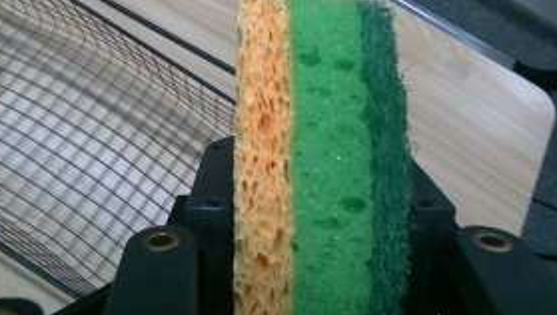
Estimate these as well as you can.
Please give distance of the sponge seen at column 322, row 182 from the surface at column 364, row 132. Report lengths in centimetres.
1.0

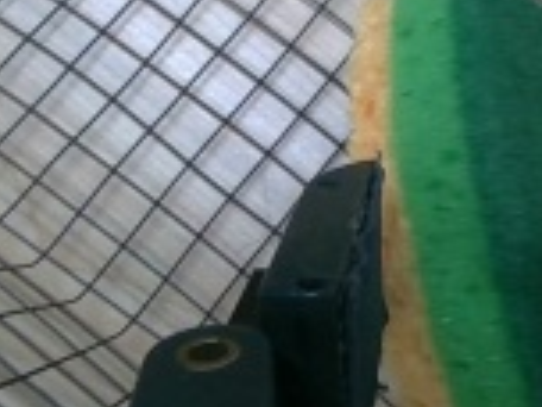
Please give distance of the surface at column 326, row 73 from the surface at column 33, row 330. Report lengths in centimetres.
9.3

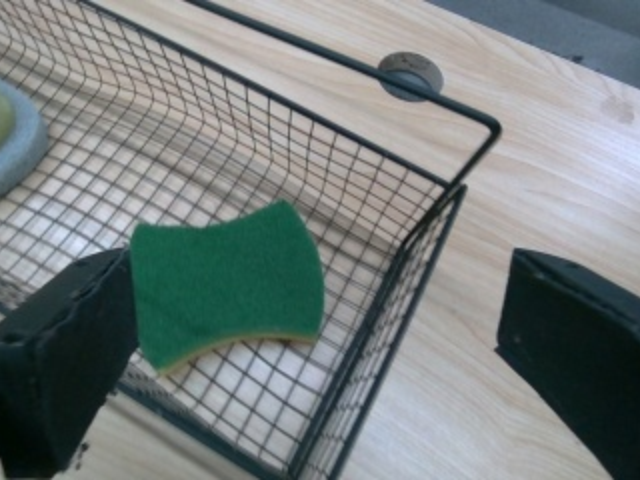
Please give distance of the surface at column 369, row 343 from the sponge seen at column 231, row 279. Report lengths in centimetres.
8.2

